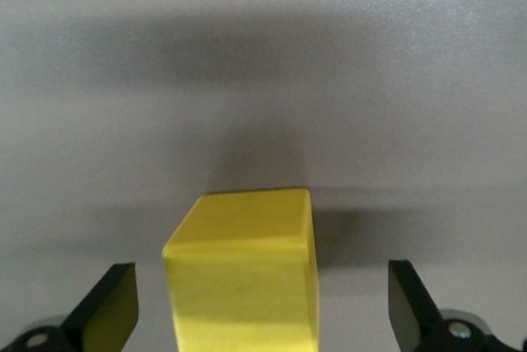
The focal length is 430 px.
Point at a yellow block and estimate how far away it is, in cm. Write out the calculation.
Pixel: (240, 255)
Edge pixels: (169, 286), (316, 276)
Size in the image = √((316 - 169)² + (286 - 276)²) = 147 px
Physical size ≈ 5.1 cm
Distance from the camera = focal length × physical size / size in the image = 430 × 5.1 / 147 = 14.9 cm
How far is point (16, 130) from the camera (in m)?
0.190
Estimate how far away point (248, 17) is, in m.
0.173
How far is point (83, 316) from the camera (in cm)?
11.5
